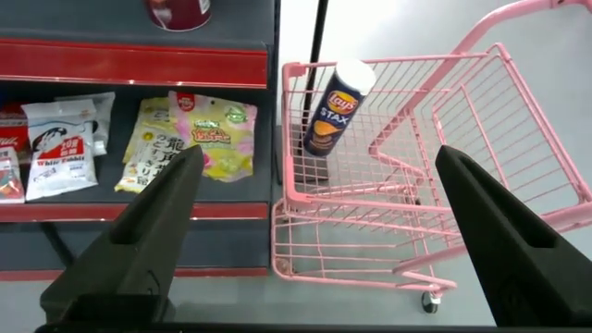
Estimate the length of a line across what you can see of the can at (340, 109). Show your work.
Physical size ≈ 6.3 cm
Edges: (320, 100), (353, 116)
Size in pixels = √((353 - 320)² + (116 - 100)²) = 37 px
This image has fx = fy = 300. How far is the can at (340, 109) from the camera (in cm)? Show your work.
Distance from the camera = focal length × physical size / size in pixels = 300 × 6.3 / 37 = 51.1 cm
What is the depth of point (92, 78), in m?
0.320
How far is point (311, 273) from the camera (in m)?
1.061
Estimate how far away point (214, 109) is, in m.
0.573
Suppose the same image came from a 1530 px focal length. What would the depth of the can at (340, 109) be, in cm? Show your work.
Distance from the camera = focal length × physical size / size in pixels = 1530 × 6.3 / 37 = 260.5 cm
